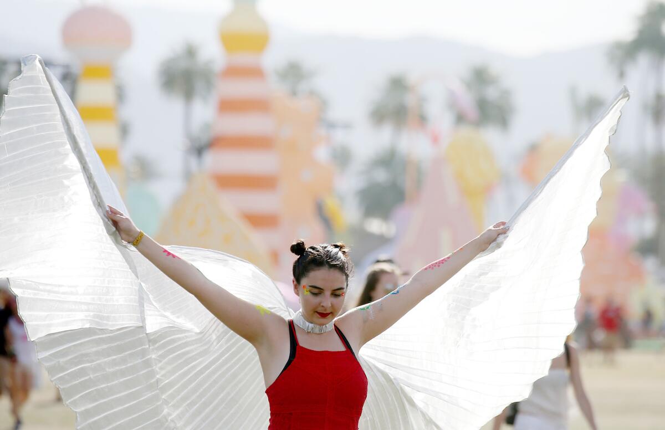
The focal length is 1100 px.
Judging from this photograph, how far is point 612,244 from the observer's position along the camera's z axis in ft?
129

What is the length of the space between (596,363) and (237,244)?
17350 millimetres

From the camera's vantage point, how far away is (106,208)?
160 inches

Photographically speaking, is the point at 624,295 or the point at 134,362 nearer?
the point at 134,362

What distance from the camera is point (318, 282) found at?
3.93 meters

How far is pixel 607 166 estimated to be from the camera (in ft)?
15.2

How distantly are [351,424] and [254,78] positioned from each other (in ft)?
51.8

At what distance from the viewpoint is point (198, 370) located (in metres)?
4.61

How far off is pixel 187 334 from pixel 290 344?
804 mm

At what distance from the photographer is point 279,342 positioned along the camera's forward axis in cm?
394

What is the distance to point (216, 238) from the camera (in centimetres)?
1338

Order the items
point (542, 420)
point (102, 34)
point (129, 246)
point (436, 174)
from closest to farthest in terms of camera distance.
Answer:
point (129, 246) → point (542, 420) → point (102, 34) → point (436, 174)

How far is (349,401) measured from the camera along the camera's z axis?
386 centimetres

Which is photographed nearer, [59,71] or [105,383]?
[105,383]

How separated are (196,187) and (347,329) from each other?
10030 millimetres

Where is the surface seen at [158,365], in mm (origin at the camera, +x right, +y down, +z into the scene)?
(-703, 609, 4457)

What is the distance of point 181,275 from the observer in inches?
153

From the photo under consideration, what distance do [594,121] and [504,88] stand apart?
7384cm

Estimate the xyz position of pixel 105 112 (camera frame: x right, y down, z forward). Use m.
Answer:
(-3.75, -1.70, 18.22)

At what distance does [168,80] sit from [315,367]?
230 ft

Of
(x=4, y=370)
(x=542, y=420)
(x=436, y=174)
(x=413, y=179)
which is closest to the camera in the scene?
(x=542, y=420)

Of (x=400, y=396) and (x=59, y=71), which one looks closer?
(x=400, y=396)

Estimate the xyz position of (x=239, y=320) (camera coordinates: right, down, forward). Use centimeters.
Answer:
(-33, 38, 394)
